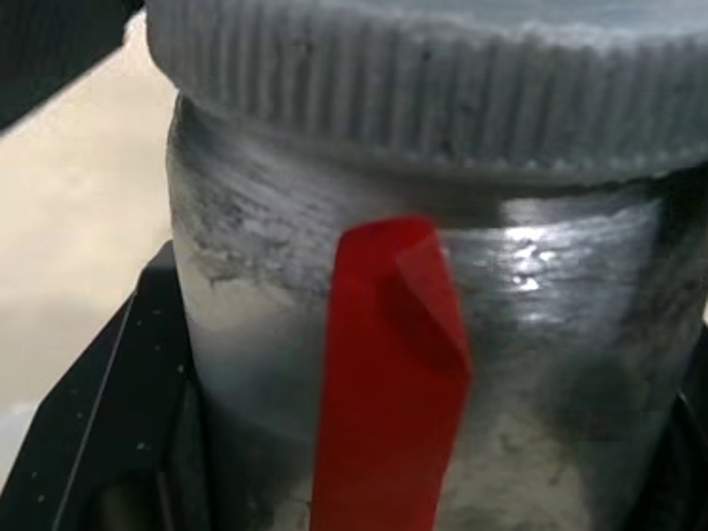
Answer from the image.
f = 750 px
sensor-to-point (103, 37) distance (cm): 7.2
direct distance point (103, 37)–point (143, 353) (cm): 3.2
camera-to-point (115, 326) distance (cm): 6.9
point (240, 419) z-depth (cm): 6.2
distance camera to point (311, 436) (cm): 5.9
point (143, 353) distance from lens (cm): 6.6
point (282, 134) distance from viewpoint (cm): 5.3
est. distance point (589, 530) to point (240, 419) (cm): 3.1
